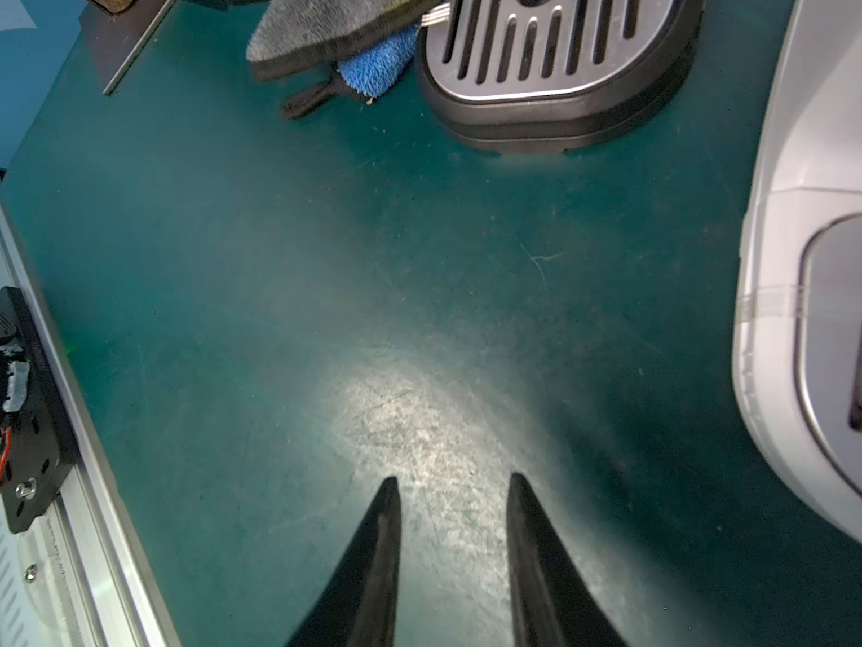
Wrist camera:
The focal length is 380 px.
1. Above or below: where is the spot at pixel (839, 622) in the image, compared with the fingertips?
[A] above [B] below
B
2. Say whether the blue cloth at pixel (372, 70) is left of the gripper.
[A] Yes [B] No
A
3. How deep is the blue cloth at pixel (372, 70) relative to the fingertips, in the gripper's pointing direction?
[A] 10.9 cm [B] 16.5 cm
B
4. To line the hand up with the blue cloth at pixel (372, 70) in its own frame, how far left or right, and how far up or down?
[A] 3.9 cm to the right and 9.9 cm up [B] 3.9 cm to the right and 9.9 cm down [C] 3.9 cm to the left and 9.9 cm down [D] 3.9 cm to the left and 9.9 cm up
D
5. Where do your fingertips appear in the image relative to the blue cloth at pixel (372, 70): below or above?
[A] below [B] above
A
